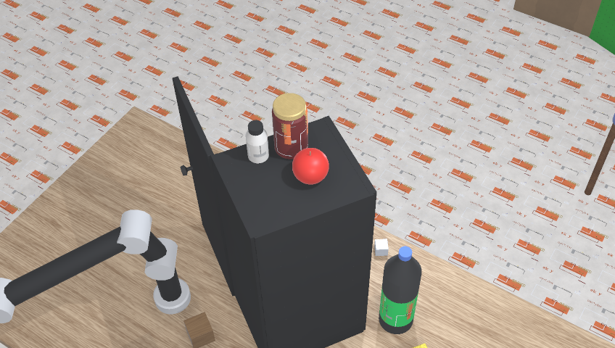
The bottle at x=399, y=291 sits 6.1 ft from the camera.
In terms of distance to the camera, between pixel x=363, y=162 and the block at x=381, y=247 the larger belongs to pixel x=363, y=162.
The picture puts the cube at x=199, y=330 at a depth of 6.4 ft.
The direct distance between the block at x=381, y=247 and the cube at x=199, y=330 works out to 1.7 ft.
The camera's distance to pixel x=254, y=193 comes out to 5.2 ft.
